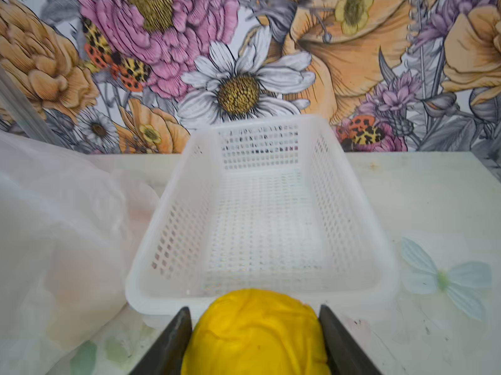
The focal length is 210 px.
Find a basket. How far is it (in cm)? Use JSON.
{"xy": [264, 219], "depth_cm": 37.7}
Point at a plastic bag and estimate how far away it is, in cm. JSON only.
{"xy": [52, 214], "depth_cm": 21.3}
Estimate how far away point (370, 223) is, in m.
0.225
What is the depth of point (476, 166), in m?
0.414
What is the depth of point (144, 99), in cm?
53.8
